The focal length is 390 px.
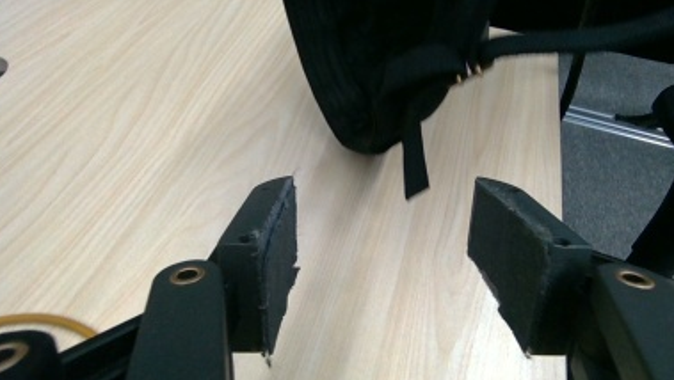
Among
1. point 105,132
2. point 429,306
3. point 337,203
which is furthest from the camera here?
point 105,132

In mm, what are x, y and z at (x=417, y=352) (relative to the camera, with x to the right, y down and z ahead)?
(47, 95, 225)

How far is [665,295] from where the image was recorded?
59 mm

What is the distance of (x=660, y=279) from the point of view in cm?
6.2

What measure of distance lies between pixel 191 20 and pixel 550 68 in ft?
1.242

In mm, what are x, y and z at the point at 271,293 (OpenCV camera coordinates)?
(-13, 21, 80)

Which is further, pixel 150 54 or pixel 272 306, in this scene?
pixel 150 54

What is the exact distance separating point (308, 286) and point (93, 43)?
0.335 meters

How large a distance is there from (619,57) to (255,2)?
1.660m

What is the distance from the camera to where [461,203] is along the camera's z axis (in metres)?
0.286

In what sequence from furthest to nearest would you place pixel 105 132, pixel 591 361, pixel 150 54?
pixel 150 54 > pixel 105 132 > pixel 591 361

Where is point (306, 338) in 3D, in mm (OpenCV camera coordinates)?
(-18, 87, 229)

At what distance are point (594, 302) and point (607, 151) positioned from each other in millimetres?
1412

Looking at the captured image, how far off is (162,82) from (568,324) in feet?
1.207

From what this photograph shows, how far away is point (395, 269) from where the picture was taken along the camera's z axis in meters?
0.255

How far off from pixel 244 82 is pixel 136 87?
9.6cm

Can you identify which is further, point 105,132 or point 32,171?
point 105,132

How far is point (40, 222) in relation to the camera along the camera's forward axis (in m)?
0.269

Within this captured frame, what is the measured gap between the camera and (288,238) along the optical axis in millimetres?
95

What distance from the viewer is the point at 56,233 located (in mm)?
265

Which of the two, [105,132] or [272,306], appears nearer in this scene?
[272,306]

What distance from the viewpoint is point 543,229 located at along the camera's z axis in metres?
0.073

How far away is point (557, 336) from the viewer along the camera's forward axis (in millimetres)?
74
